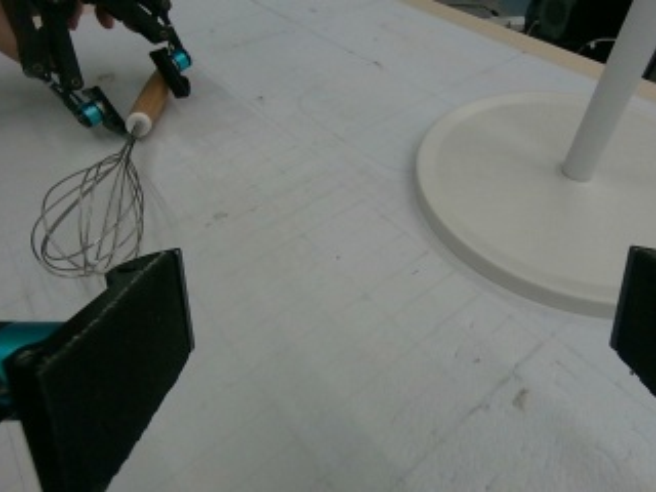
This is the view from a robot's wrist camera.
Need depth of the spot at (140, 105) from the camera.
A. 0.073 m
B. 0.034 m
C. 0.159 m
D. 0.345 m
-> D
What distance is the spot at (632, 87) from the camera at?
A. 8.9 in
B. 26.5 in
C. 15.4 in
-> A
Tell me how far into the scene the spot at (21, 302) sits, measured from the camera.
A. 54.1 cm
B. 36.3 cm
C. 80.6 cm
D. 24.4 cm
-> D
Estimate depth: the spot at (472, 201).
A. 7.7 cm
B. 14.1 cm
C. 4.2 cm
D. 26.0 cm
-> D
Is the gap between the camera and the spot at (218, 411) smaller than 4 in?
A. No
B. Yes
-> A
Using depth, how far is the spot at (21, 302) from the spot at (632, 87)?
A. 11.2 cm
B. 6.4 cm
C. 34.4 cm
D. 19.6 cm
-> C
